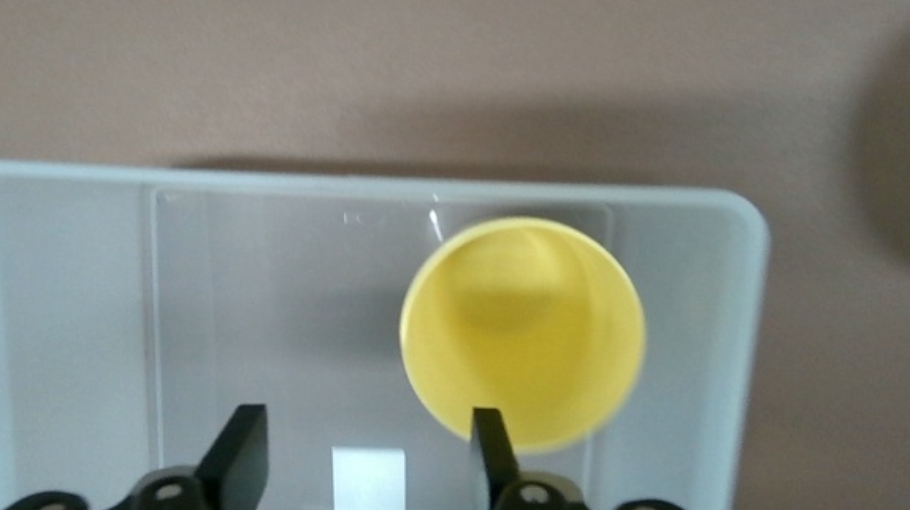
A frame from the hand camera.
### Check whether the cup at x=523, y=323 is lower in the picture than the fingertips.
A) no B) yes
A

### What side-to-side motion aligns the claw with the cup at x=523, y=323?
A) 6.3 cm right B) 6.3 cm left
A

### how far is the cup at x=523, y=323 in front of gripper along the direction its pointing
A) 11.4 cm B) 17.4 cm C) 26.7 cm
A

